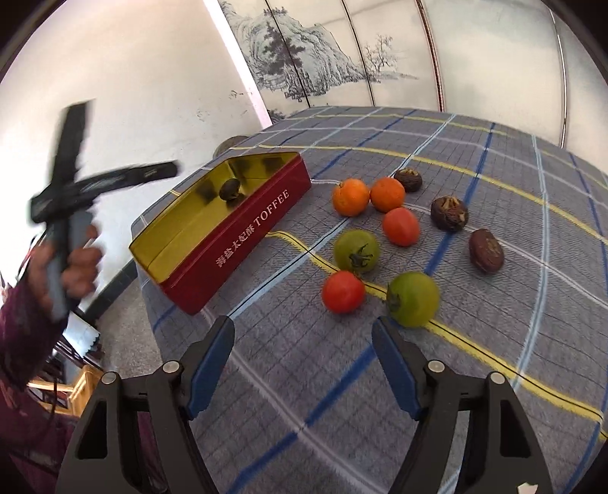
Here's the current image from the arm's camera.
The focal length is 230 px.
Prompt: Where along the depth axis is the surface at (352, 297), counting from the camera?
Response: The depth is 0.153 m.

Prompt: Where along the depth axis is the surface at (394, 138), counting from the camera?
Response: The depth is 0.353 m.

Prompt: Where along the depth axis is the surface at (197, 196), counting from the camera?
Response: The depth is 0.359 m.

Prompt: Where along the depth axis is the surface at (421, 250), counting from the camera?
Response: The depth is 0.183 m.

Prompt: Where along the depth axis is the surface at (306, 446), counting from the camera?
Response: The depth is 0.108 m.

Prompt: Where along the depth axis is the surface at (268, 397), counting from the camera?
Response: The depth is 0.139 m.

